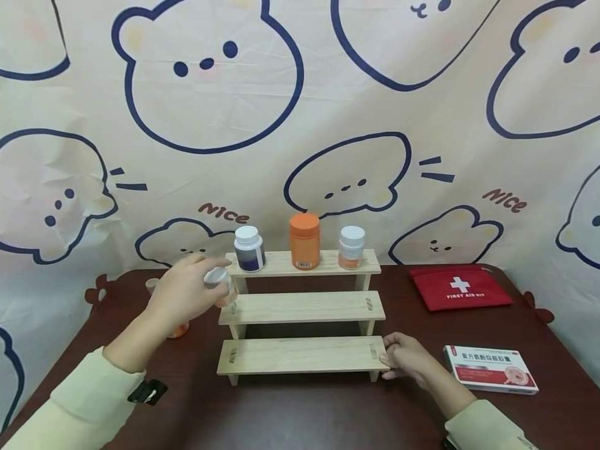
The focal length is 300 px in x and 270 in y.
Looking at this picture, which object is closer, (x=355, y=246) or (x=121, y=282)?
(x=355, y=246)

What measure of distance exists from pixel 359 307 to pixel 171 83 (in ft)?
1.693

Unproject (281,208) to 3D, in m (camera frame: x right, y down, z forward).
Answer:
(-0.039, -0.038, 0.633)

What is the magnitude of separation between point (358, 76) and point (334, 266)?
1.163 feet

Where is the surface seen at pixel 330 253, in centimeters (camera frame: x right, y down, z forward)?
(6.1, 6.4, 59.6)

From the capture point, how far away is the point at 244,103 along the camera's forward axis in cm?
48.4

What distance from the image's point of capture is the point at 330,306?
538 millimetres

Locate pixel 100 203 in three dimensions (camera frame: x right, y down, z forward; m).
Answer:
(-0.418, -0.049, 0.627)

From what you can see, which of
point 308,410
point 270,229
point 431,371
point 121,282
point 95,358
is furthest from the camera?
point 121,282

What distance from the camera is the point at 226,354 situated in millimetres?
528

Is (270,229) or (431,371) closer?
(431,371)

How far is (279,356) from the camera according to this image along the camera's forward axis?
520 millimetres

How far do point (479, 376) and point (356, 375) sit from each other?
211 millimetres

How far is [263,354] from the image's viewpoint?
0.522 metres

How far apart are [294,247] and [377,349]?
25.2 cm

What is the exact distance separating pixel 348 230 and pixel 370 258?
0.099 m

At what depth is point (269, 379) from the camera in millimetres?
534

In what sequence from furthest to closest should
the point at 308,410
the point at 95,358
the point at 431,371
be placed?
1. the point at 308,410
2. the point at 431,371
3. the point at 95,358

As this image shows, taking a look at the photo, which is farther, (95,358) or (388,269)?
(388,269)

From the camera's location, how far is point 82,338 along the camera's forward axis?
25.01 inches

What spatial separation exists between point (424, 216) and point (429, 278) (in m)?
0.172

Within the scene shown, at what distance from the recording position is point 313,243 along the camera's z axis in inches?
20.30

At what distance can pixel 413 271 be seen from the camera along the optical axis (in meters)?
0.744
